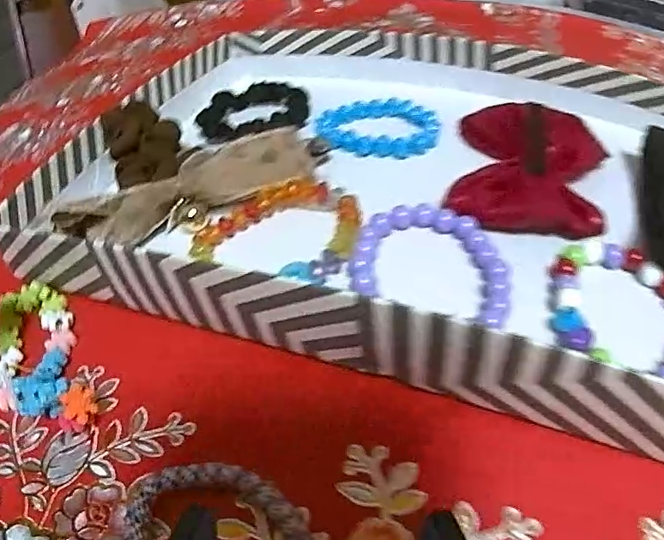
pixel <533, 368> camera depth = 12.6 cm
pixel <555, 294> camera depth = 18.0 cm
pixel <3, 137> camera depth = 40.0 cm
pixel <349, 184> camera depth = 24.3 cm
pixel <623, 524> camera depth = 11.7 cm
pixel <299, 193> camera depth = 22.7 cm
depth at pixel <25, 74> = 121.6 cm
